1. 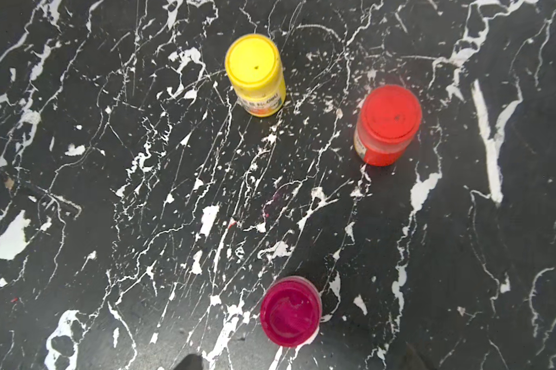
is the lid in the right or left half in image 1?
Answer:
right
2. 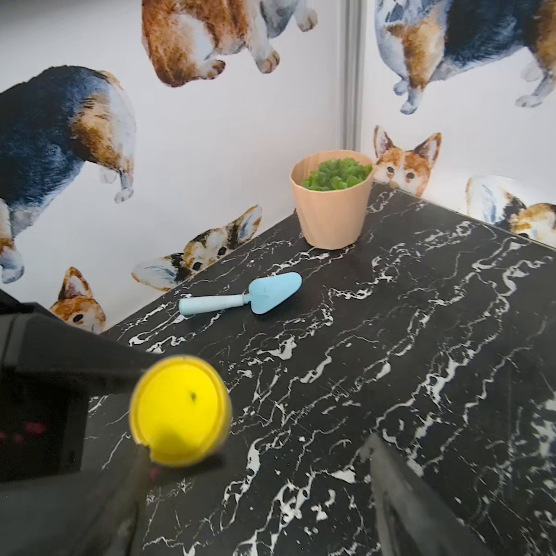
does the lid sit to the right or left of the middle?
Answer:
left
